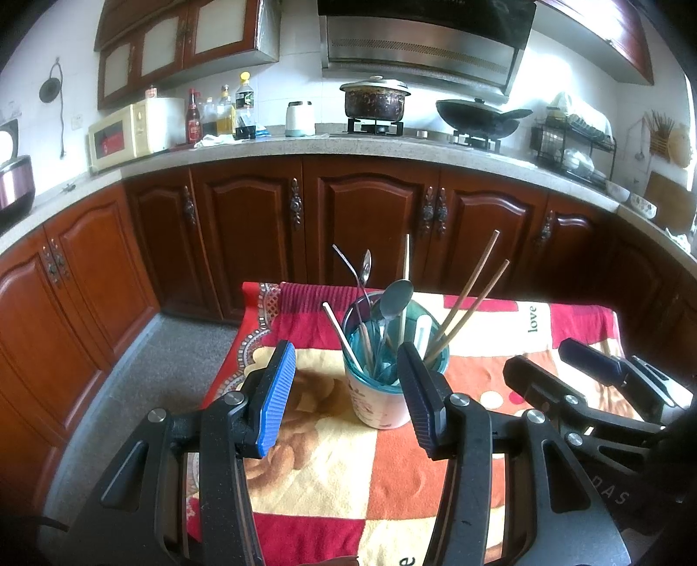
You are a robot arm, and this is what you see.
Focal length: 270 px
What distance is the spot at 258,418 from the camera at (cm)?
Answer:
Approximately 7.4 centimeters.
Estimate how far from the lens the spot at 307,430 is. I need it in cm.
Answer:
Approximately 30.8 centimeters.
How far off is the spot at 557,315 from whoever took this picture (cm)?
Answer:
Approximately 42.3 centimeters.
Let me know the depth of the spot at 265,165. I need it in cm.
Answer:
Approximately 72.4 centimeters.
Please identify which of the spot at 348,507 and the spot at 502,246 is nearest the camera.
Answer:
The spot at 348,507.
